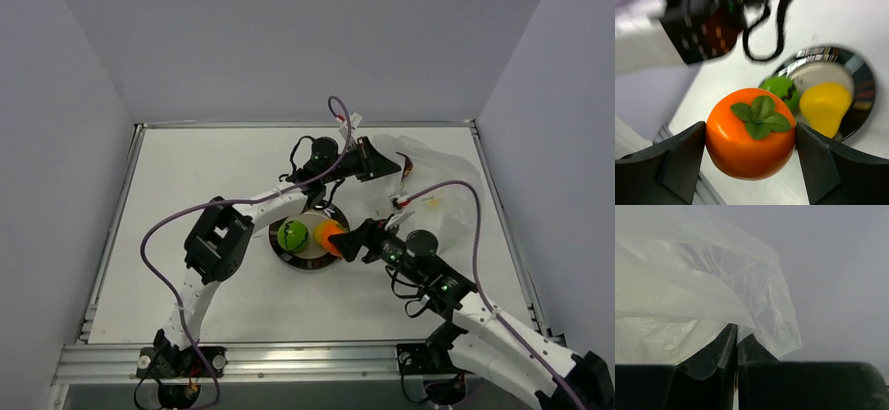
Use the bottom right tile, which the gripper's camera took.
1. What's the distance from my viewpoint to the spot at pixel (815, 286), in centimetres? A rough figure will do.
Around 55 cm.
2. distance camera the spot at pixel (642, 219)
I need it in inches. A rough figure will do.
About 16 in.
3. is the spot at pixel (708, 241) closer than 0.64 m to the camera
Yes
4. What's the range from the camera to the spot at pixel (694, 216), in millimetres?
The depth is 477 mm.
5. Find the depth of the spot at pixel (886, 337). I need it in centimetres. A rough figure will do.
The camera is 62 cm from the spot at pixel (886, 337).
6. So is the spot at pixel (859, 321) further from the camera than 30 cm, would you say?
Yes
